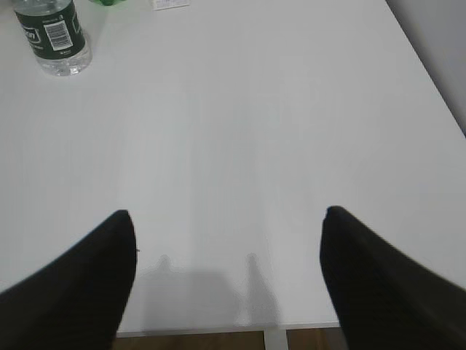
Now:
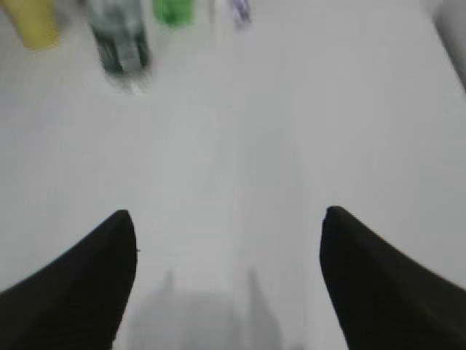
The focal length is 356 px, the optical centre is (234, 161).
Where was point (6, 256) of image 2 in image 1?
out of view
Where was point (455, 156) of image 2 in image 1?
[397, 71]
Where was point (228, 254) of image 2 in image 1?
[184, 199]
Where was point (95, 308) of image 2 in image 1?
on the gripper
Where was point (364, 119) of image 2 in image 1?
[306, 48]
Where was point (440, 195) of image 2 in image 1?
[385, 111]
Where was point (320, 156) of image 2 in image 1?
[265, 90]
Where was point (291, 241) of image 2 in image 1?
[245, 176]
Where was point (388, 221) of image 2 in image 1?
[337, 142]
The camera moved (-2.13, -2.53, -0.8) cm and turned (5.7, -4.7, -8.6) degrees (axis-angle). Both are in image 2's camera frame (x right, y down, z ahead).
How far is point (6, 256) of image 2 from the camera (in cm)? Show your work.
In image 1: out of view, so can't triangulate
Depth by eye ≈ 32.6 cm
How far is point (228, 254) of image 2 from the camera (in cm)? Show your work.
In image 1: (184, 199)
Lens distortion: small
Corrected for the turn = (184, 199) rotated by (-5.7, 4.7, 8.6) degrees = (205, 229)
Disparity in y = 229 - 254 = -25 px
Pixels from centre = 229 - 161 = 68 px
Depth = (focal length * move down - pixels from centre * move ahead) / disparity = (356 * (-2.53) - 68 * (-0.8)) / (-25) = (-900.68 - (-54.4)) / (-25) = -846.28 / (-25) = 33.9 cm
